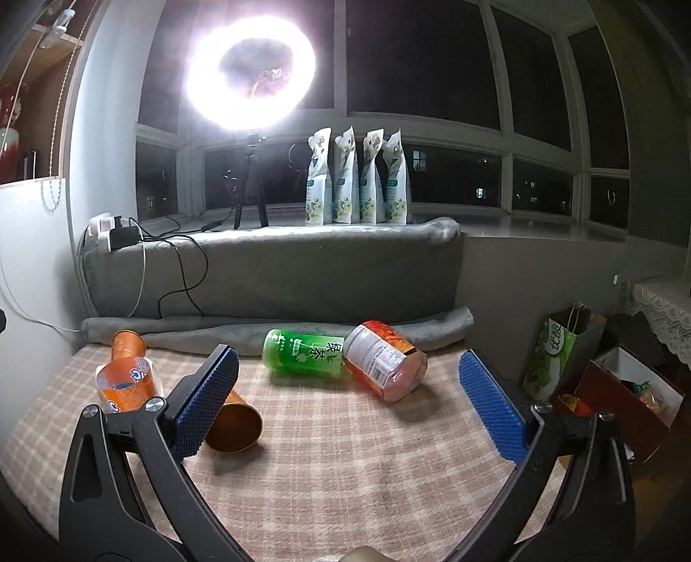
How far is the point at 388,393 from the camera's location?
304mm

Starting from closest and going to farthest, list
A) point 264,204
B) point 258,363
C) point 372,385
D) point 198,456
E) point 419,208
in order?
point 198,456
point 372,385
point 258,363
point 264,204
point 419,208

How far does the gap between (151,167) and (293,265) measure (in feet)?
2.89

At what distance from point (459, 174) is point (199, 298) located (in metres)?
1.25

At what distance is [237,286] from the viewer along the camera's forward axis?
43.9cm

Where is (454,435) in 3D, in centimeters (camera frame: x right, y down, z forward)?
(12.8, 19.2, 25.6)

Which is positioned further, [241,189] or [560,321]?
[560,321]

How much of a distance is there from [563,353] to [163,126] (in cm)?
154.1

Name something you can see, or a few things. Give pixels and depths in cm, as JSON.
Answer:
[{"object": "orange-labelled jar", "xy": [382, 361], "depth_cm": 31.0}, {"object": "paper bag", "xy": [548, 359], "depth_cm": 49.5}, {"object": "copper cup", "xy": [235, 426], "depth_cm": 26.1}, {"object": "green tea bottle", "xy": [304, 356], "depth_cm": 36.0}]

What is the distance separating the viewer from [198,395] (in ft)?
0.24

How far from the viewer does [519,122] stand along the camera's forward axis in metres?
1.08

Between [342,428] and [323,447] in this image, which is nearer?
[323,447]

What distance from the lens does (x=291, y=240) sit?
43.0 cm

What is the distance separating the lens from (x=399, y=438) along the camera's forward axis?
0.867 feet

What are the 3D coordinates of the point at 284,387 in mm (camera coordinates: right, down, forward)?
(-92, 166, 356)

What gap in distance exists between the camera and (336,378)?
377mm

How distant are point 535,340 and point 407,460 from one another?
531 mm

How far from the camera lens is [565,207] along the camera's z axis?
127.7 centimetres
